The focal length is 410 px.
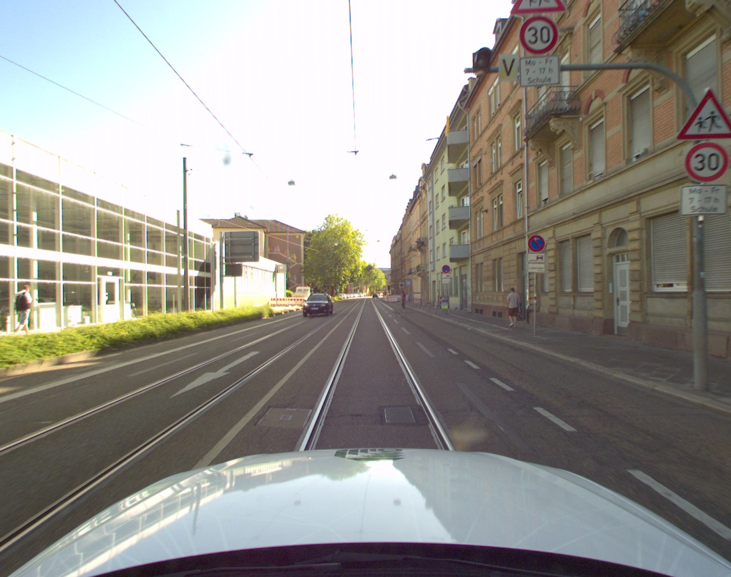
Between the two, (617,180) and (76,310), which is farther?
(76,310)

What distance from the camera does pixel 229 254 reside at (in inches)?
1371

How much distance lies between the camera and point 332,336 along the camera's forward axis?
47.5ft

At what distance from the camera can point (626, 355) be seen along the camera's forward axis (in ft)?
30.6

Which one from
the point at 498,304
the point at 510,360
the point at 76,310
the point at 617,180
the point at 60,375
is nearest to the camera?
the point at 60,375

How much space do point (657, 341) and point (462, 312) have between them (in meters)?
19.9

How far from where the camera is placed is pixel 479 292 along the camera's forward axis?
27624 mm

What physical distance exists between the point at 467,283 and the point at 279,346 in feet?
70.7

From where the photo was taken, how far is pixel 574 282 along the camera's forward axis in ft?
49.9

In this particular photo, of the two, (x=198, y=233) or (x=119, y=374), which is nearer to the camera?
(x=119, y=374)

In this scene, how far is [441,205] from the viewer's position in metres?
41.4

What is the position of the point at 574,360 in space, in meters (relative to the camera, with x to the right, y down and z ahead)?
(4.60, 1.57, 9.13)

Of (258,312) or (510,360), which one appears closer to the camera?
(510,360)

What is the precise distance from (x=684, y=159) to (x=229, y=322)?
64.4 ft

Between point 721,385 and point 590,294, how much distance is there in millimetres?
8138

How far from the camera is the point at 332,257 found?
78.2 meters

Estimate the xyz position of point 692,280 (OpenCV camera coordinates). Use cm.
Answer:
(762, -19, 968)

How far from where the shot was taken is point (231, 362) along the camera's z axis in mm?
8987

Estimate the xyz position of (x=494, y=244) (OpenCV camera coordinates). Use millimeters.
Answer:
(7536, -2571, 24301)

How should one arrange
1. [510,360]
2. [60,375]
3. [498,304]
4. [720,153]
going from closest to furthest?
[720,153], [60,375], [510,360], [498,304]

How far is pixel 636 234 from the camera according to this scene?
37.5 feet

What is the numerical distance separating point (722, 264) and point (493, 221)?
1612 cm

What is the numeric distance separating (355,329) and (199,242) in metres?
20.7
